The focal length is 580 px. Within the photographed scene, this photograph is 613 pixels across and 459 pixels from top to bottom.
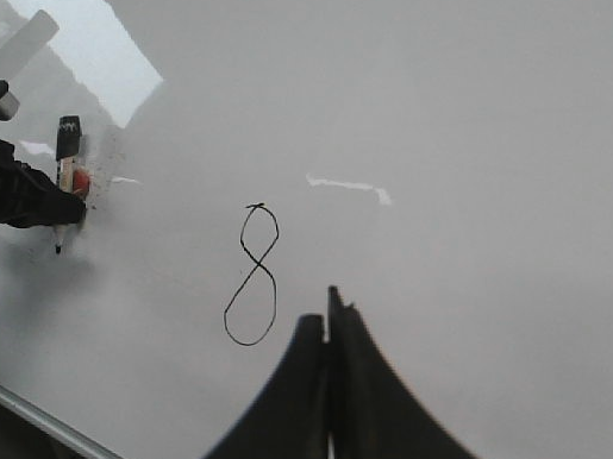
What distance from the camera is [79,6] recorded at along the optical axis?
2.097 ft

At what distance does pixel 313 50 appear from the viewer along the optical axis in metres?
0.462

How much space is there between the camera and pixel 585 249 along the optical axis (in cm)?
33.8

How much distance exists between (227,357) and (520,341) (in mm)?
245

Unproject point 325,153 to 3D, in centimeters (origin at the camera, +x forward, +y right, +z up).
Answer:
(45.1, 1.5, 5.9)

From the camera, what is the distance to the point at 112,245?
1.939ft

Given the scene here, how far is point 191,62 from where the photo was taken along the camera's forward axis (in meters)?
0.541

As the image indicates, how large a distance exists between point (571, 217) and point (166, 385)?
0.374m

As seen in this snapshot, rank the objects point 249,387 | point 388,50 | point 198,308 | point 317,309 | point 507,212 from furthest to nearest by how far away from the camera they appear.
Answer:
point 198,308
point 249,387
point 317,309
point 388,50
point 507,212

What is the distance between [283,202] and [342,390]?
38.8 centimetres

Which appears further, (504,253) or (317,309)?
(317,309)

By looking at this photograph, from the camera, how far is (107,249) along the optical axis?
1.950 feet

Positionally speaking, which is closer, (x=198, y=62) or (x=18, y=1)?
(x=198, y=62)

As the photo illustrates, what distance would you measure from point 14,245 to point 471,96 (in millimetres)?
544

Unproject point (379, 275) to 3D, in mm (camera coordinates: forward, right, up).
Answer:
(419, 52, -33)

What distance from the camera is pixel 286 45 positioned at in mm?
479

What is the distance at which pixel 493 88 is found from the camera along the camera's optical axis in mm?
375

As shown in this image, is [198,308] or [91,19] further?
[91,19]

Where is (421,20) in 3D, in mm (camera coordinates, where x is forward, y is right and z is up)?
(408, 82, 148)

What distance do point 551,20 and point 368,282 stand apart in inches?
8.29

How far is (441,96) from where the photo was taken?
0.397 meters

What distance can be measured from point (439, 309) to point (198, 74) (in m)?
0.308

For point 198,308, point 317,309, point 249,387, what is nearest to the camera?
point 317,309
